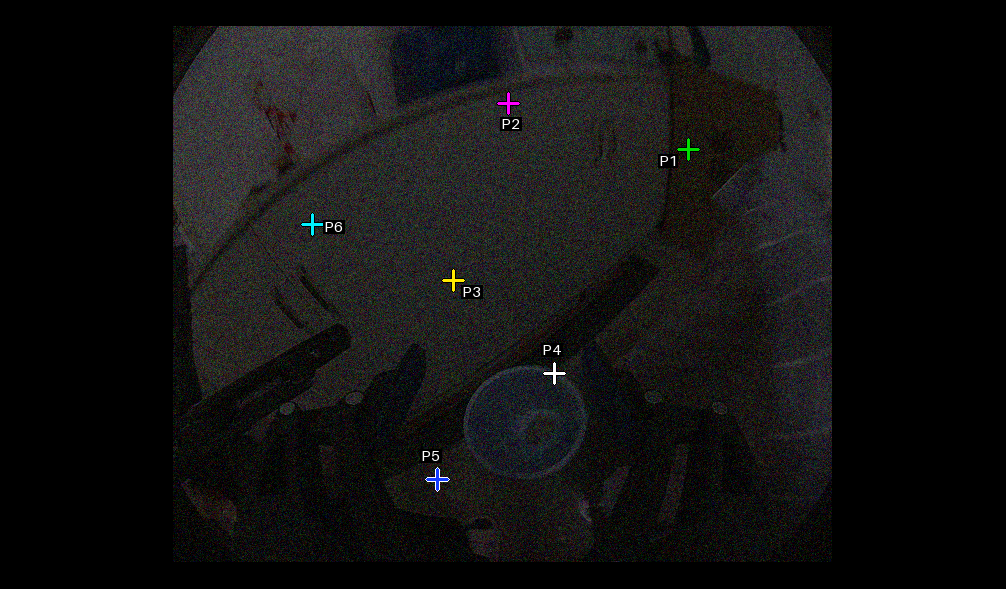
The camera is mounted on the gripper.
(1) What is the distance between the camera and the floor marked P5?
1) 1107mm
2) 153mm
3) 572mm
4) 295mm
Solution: 3) 572mm
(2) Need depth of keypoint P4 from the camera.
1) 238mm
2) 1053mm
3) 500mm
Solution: 3) 500mm
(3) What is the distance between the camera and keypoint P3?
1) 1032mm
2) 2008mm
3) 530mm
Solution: 3) 530mm
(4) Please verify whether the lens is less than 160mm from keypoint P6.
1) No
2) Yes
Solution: 1) No
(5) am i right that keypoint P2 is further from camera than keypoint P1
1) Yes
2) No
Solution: 2) No
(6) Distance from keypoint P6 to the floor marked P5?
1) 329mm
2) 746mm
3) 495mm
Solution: 2) 746mm
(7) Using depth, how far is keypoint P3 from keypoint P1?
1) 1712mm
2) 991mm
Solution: 2) 991mm
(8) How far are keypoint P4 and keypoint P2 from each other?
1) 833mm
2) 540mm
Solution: 2) 540mm
